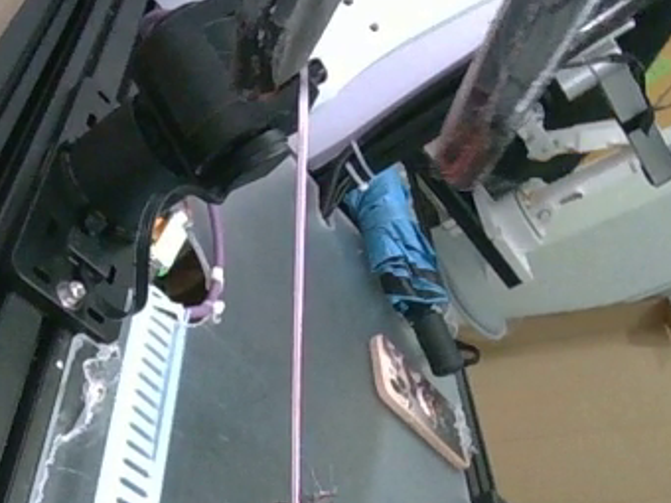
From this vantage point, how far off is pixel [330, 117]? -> 0.783 m
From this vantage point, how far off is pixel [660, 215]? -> 2.427 m
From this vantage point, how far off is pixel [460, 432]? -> 0.770 m
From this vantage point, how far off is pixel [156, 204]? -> 0.426 m
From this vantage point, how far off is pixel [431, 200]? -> 1.344 m
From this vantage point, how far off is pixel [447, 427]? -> 0.743 m
